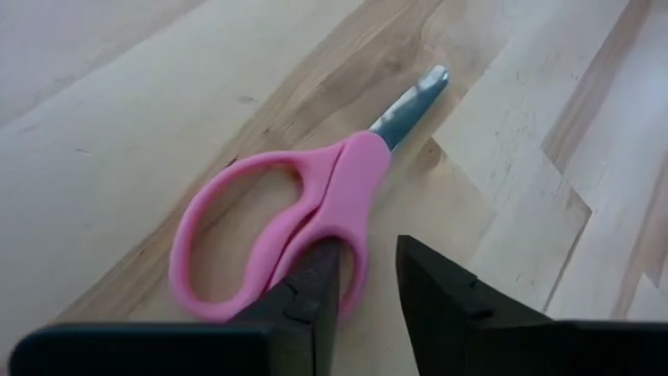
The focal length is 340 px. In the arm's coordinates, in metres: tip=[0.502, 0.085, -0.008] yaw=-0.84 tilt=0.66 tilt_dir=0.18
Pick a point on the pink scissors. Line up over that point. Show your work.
Pink scissors: at (297, 226)
Where the gripper would land: (368, 250)
Gap right in the picture ≈ -0.024 m
Gap up in the picture ≈ 0.008 m
Picture right, in the arm's axes = (cos(yaw), sin(yaw)) = (cos(-0.84), sin(-0.84)) = (0.667, -0.745)
Picture up, in the arm's axes = (-sin(yaw), cos(yaw)) = (0.745, 0.667)
Move = gap right × picture right + gap up × picture up = -0.024 × (0.667, -0.745) + 0.008 × (0.745, 0.667) = (-0.010, 0.023) m
Target = tip + move = (0.502, 0.085) + (-0.010, 0.023) = (0.492, 0.108) m
Distance to move = √((-0.010)² + 0.023²) = 0.025 m
Lined up before the move (within 0.02 m)? 0.025 ≥ 0.02, so no
